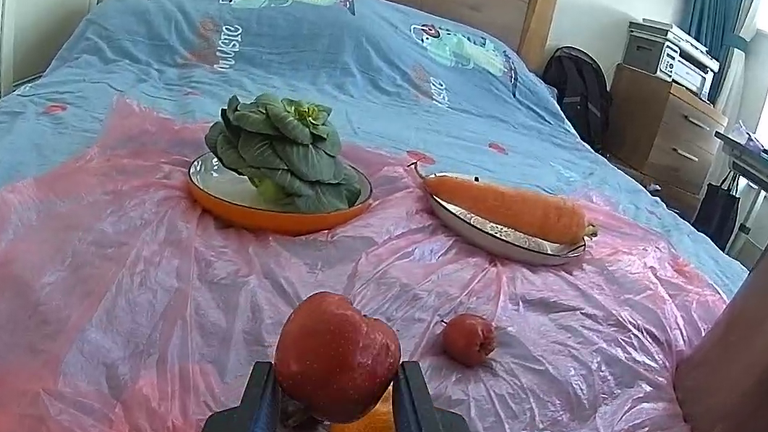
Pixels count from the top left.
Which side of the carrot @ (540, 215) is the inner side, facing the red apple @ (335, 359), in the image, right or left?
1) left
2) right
1) left
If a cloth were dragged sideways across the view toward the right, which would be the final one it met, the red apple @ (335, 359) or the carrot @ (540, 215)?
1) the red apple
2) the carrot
2) the carrot
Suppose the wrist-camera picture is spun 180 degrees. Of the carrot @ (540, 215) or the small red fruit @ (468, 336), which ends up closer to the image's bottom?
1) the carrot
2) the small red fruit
1) the carrot
